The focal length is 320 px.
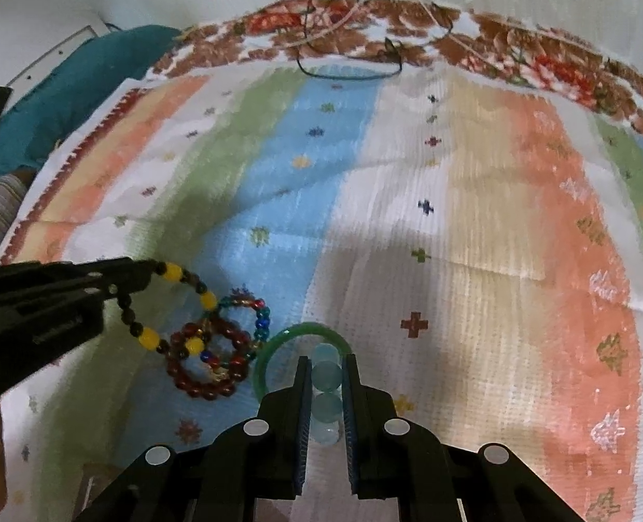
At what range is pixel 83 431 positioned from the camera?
0.616 ft

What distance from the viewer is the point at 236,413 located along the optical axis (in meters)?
0.201

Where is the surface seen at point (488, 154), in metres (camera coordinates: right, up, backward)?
(0.193, 0.130, -0.324)

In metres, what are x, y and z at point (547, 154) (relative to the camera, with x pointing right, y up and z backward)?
(0.290, 0.147, -0.323)

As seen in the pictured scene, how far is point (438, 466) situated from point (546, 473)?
0.598ft

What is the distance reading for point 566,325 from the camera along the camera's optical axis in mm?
200

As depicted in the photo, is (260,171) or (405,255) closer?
(405,255)

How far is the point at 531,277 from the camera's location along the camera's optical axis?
0.228 meters

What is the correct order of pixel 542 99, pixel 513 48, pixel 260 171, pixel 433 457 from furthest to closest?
pixel 513 48 > pixel 542 99 > pixel 260 171 > pixel 433 457

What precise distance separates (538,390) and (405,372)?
10.5cm

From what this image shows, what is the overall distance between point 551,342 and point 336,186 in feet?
0.780

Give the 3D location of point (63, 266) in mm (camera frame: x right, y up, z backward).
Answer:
(-144, 1, -135)

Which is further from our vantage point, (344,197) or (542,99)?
(542,99)

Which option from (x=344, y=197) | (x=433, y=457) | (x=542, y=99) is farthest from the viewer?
(x=542, y=99)

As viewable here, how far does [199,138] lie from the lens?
0.405m

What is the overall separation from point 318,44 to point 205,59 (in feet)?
0.878

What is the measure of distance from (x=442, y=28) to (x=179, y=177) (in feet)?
2.017

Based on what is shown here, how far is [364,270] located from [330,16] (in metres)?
0.719

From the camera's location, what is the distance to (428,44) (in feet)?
1.668

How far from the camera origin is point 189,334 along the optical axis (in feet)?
0.786

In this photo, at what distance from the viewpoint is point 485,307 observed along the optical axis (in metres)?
0.219

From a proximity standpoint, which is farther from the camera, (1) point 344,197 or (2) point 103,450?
(1) point 344,197

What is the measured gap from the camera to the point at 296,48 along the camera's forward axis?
0.560 m
